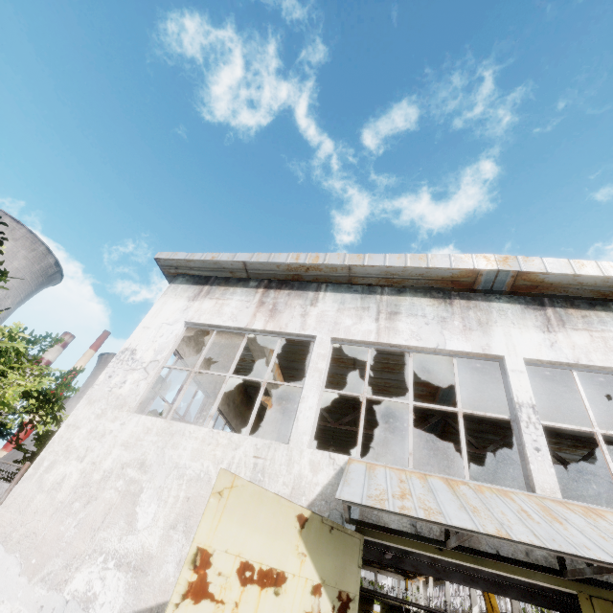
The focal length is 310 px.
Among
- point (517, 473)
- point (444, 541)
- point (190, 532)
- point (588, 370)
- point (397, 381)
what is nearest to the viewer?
point (444, 541)

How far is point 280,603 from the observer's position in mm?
3412

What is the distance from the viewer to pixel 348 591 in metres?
4.14

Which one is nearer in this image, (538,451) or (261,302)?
(538,451)

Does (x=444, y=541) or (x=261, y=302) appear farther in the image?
(x=261, y=302)

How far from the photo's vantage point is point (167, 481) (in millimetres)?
5625

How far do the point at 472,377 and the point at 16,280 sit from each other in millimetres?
84532

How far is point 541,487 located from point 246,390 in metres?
12.5

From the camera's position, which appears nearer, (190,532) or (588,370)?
(190,532)

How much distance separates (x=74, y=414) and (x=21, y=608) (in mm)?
3213

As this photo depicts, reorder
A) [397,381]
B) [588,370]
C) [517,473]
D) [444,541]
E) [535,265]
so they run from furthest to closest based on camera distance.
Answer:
1. [517,473]
2. [397,381]
3. [535,265]
4. [588,370]
5. [444,541]

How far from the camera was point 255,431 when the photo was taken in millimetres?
16859

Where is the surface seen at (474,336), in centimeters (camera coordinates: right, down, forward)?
(381, 68, 695)

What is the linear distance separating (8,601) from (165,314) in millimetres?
5912

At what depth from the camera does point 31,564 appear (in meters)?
5.00

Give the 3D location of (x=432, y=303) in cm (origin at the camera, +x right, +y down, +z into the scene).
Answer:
(320, -9, 779)

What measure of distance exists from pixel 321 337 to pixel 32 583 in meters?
6.47

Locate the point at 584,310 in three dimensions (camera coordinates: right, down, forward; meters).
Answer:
(6.41, 0.10, 7.07)

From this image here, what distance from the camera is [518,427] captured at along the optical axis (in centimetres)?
562

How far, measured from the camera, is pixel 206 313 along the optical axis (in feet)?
28.0

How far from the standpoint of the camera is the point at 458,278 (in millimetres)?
7879

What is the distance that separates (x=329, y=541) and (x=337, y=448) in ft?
52.0

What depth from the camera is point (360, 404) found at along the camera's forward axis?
13.7m
